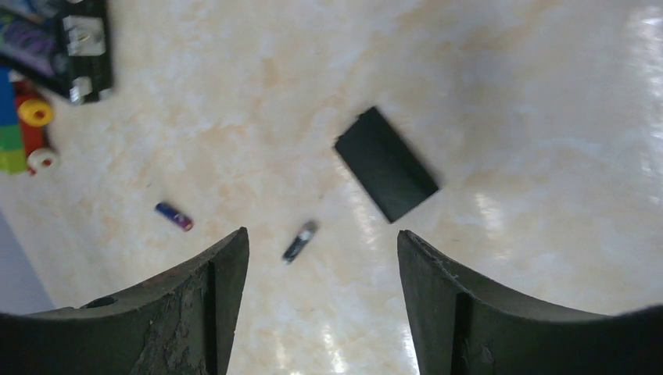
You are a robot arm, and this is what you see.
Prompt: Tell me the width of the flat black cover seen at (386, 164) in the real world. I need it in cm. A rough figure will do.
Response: 4 cm

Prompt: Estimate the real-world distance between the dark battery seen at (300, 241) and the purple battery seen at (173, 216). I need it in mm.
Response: 148 mm

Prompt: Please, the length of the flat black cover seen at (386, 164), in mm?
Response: 60 mm

